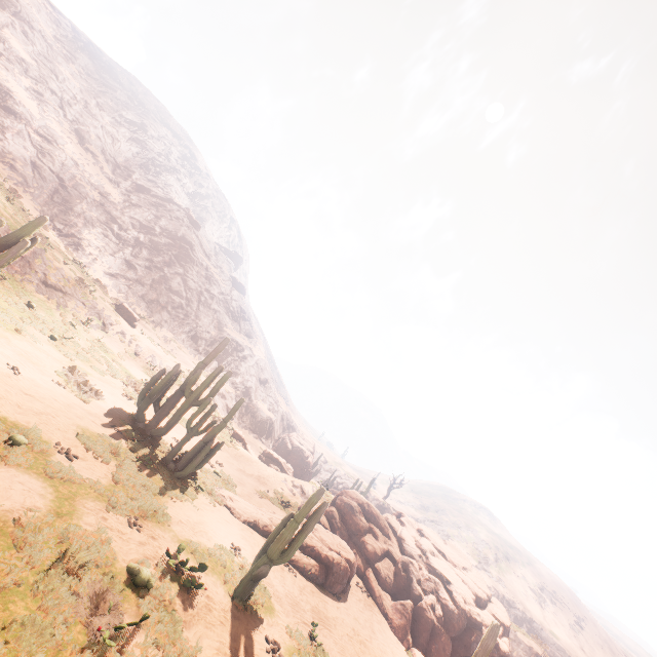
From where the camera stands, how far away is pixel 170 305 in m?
43.7

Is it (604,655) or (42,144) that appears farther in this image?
(604,655)

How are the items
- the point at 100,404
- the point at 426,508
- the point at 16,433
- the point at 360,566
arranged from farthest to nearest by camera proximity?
the point at 426,508 > the point at 360,566 > the point at 100,404 > the point at 16,433

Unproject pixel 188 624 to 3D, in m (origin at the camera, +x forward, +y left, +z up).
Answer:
(6.83, 2.91, -6.16)

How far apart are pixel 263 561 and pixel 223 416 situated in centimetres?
3178

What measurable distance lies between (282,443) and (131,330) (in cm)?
2590

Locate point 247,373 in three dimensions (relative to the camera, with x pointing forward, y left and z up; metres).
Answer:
(48.28, 11.84, -6.56)

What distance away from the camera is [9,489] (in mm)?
6355

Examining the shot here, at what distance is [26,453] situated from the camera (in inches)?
294

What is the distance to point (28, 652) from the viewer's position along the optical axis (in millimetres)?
4270

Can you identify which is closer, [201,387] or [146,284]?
[201,387]

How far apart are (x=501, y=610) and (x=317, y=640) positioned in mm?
16734

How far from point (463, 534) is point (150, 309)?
2675 inches

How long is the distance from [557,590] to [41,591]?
85.7 metres

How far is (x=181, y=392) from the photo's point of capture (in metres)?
15.8

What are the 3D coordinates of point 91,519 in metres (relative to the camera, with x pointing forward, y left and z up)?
(7.21, 5.19, -4.20)

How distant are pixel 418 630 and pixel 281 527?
11965mm

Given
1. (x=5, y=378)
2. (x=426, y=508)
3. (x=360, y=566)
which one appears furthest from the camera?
(x=426, y=508)

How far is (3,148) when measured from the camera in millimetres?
33375

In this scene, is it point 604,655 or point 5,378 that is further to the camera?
point 604,655

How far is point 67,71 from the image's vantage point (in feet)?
185

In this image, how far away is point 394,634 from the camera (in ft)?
50.2

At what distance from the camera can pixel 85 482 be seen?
8281 millimetres
